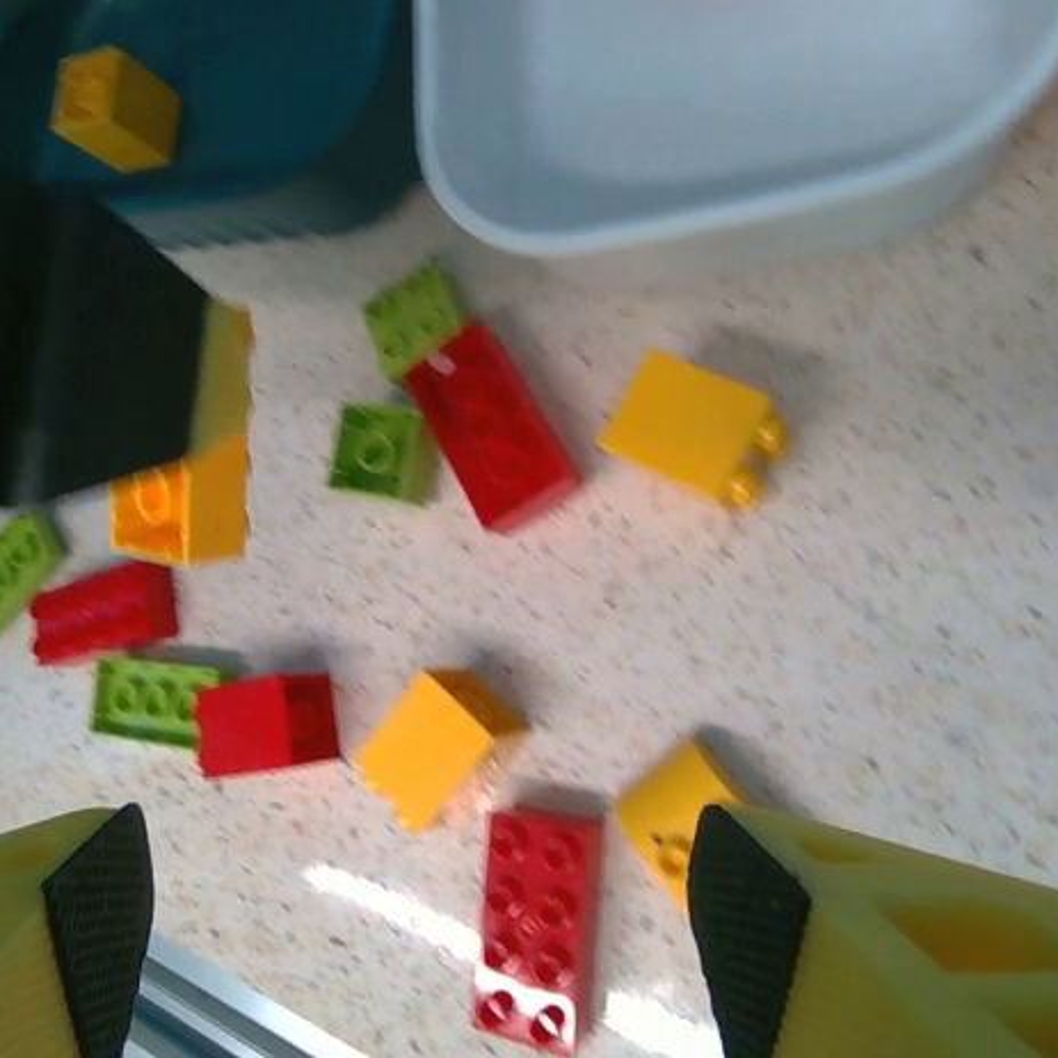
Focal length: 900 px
Set the gripper width for the smaller yellow lego at column 688, row 423: how wide is it? 4.1 centimetres
how far is the long green lego at column 145, row 698 from the smaller yellow lego at column 688, row 423 in real life 22.9 centimetres
The long green lego at column 145, row 698 and the smaller yellow lego at column 688, row 423: which of them is farther from the lens? the long green lego
